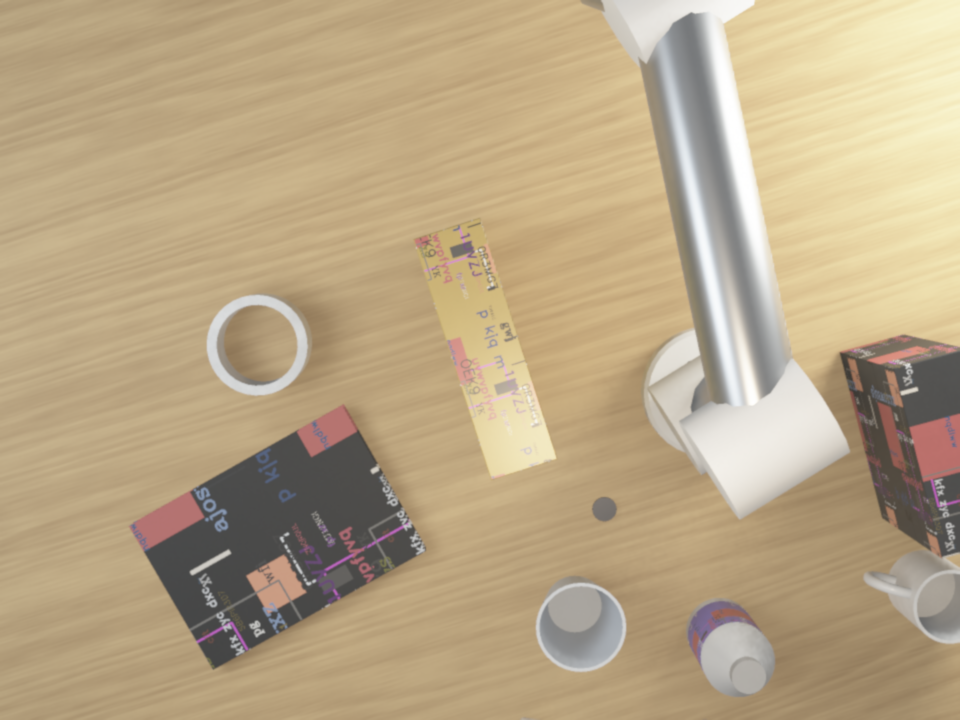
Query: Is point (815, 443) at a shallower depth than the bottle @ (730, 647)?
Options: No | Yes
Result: Yes
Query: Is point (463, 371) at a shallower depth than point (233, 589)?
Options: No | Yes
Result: Yes
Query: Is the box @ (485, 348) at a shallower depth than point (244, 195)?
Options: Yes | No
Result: Yes
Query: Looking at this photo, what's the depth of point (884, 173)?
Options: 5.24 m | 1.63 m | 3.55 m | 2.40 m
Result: 1.63 m
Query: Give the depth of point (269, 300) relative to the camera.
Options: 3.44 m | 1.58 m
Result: 1.58 m
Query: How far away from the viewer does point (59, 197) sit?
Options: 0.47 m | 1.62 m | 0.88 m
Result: 1.62 m
